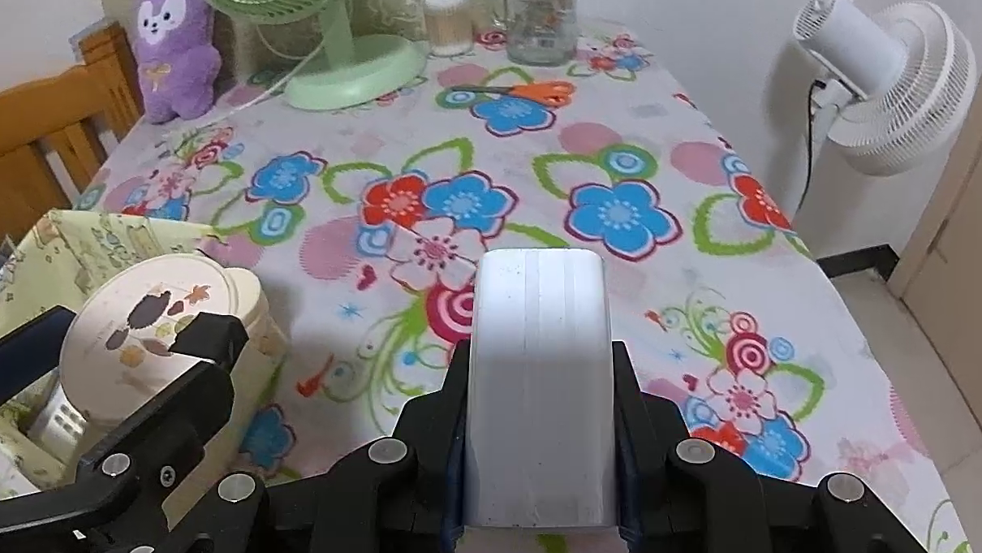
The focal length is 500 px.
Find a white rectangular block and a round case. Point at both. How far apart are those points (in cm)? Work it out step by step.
White rectangular block: pixel (540, 389), depth ≈ 8.7 cm
Round case: pixel (139, 332), depth ≈ 11.7 cm
Gap in the image plane ≈ 12.6 cm
Depth gap = 11.7 - 8.7 = 3.0 cm
Total distance = √(gap in the image plane² + depth gap²) = √(12.6² + 3.0²) = 13.0 cm
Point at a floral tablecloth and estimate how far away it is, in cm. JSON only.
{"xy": [463, 193], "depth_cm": 37.2}
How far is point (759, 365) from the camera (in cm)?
25.3
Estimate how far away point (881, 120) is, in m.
0.554
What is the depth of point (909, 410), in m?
0.917
